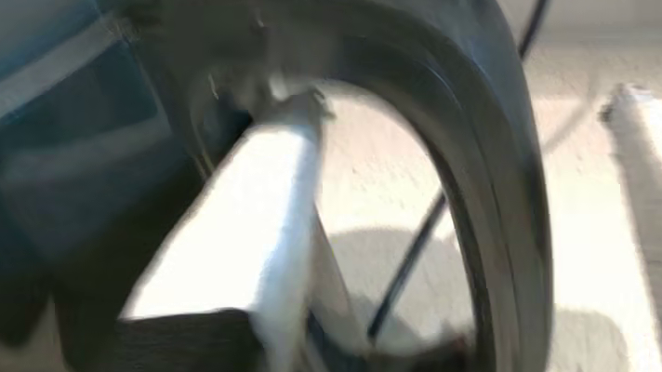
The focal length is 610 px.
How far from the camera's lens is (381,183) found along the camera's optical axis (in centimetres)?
39.6

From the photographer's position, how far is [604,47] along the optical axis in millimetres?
398

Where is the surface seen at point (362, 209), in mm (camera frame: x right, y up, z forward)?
(21, -14, 384)

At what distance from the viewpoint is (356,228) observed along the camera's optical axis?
37.4cm

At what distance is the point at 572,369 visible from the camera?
10.92 inches

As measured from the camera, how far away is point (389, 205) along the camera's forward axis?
381 millimetres

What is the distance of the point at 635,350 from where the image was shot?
27.5 cm

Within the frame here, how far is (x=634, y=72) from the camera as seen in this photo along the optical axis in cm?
39.1

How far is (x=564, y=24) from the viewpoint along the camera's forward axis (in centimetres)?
40.0

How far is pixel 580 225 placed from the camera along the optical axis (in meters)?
0.332
